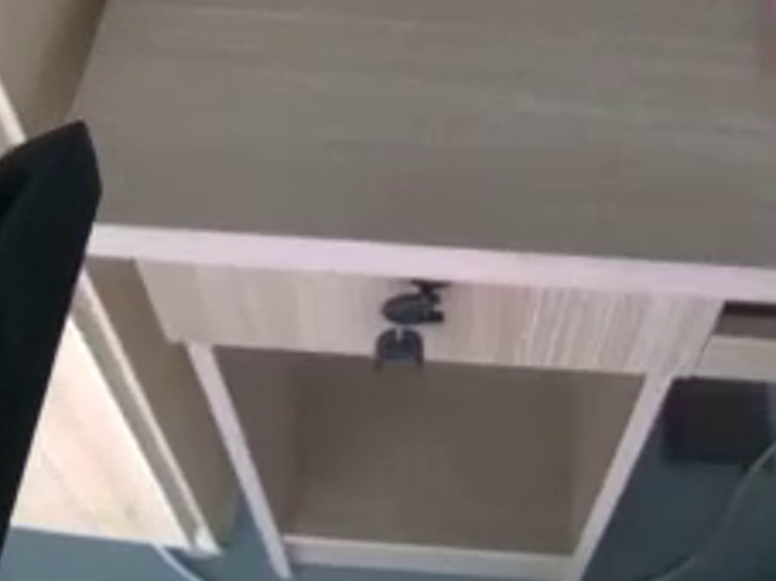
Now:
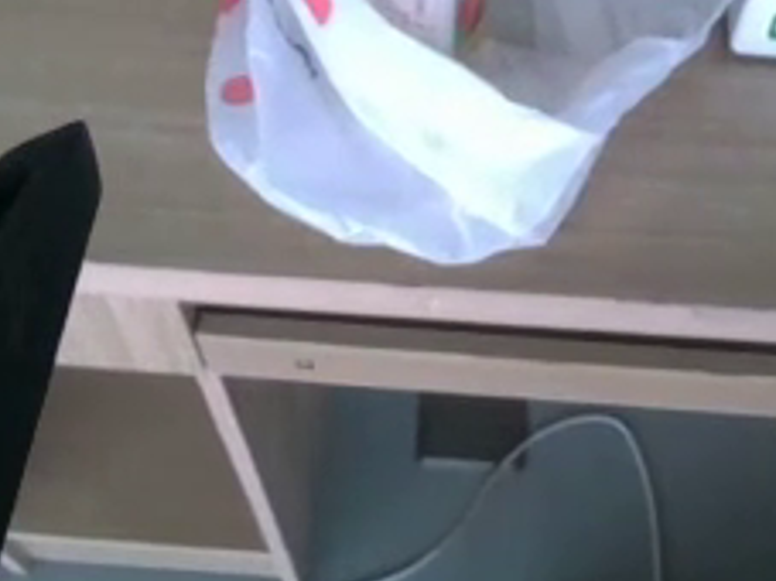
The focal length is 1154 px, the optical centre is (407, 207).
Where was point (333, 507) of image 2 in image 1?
hidden
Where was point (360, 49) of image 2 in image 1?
out of view
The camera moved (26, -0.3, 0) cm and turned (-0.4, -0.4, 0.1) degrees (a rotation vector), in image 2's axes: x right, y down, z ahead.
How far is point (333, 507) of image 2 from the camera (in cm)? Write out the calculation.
Same point in image 1: hidden, so can't triangulate
Estimated depth ≈ 112.6 cm
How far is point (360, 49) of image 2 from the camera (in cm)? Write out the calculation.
Same point in image 1: out of view, so can't triangulate
Estimated depth ≈ 43.5 cm
